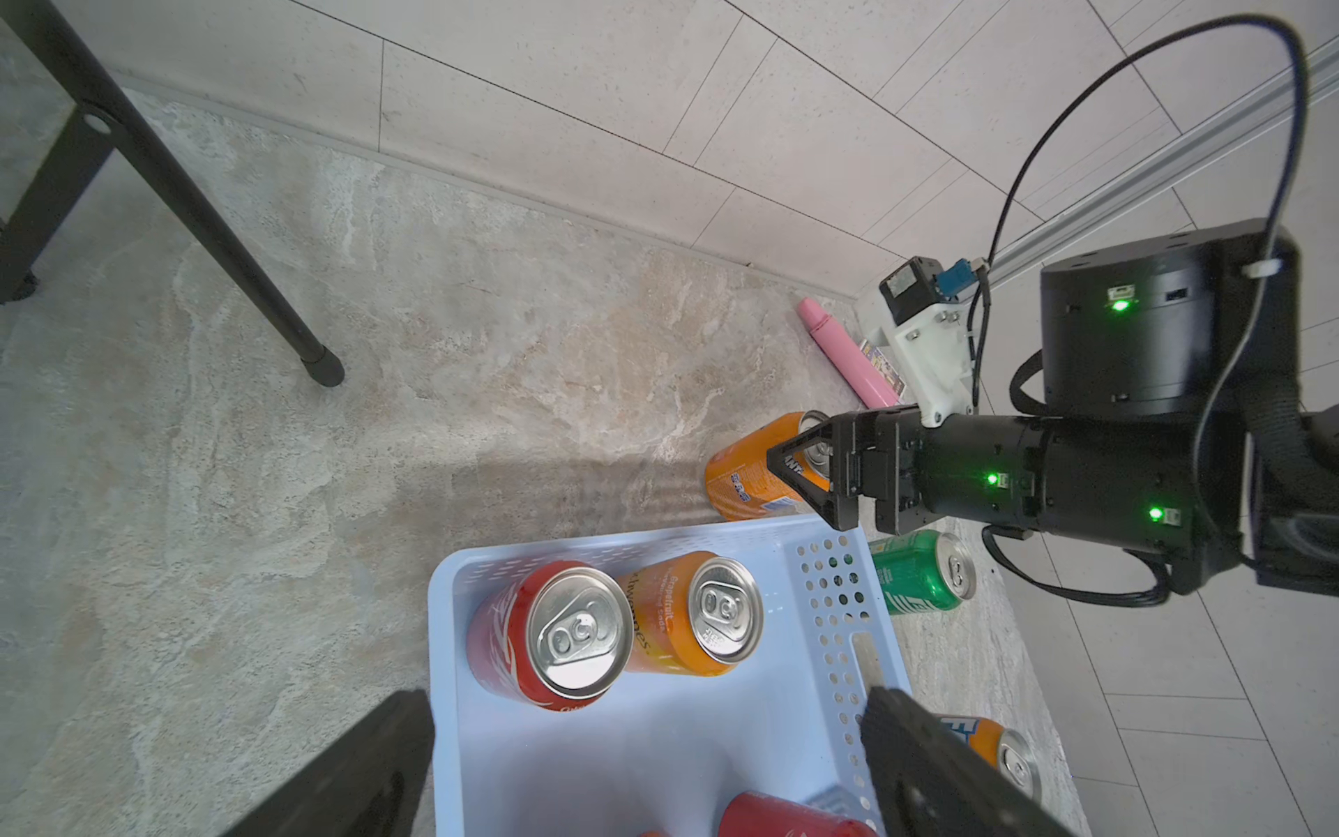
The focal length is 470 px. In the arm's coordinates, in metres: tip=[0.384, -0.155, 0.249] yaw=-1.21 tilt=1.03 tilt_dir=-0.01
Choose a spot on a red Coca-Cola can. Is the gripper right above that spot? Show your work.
Red Coca-Cola can: pixel (551, 629)
Going straight down, the gripper lands at: (449, 691)
Gap right in the image: about 0.020 m
Gap up in the image: about 0.024 m
Image right, in the arm's axes = (cos(yaw), sin(yaw)) = (cos(-1.21), sin(-1.21)) = (0.353, -0.936)
Image up, in the arm's axes = (-sin(yaw), cos(yaw)) = (0.936, 0.353)
Move = gap right * image right + gap up * image up = 0.020 * (0.353, -0.936) + 0.024 * (0.936, 0.353) = (0.030, -0.010) m
New position = tip + move = (0.384, -0.155) + (0.030, -0.010) = (0.414, -0.165) m
Length of the move = sqrt(0.030^2 + (-0.010)^2) = 0.032 m
Lined up (within 0.02 m)? 0.032 >= 0.02, so no
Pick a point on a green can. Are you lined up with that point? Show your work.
Green can: pixel (923, 562)
Going straight down, the gripper lands at: (449, 691)
Gap right in the image: about 0.332 m
Gap up in the image: about 0.084 m
Image right, in the arm's axes = (cos(yaw), sin(yaw)) = (cos(-1.21), sin(-1.21)) = (0.353, -0.936)
Image up, in the arm's axes = (-sin(yaw), cos(yaw)) = (0.936, 0.353)
Move = gap right * image right + gap up * image up = 0.332 * (0.353, -0.936) + 0.084 * (0.936, 0.353) = (0.196, -0.281) m
New position = tip + move = (0.384, -0.155) + (0.196, -0.281) = (0.580, -0.436) m
Length of the move = sqrt(0.196^2 + (-0.281)^2) = 0.343 m
Lined up (within 0.02 m)? 0.343 >= 0.02, so no
